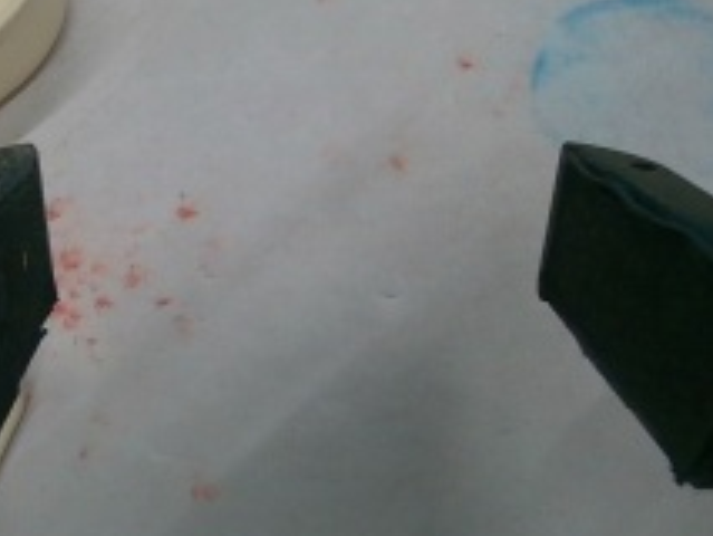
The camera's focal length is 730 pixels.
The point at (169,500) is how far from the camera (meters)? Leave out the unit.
0.128
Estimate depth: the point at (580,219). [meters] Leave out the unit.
0.106
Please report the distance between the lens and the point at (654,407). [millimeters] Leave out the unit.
94
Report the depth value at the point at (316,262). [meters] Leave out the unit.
0.146
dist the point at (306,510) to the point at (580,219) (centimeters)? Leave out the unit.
6.5
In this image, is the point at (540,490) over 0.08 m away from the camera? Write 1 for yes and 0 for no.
1
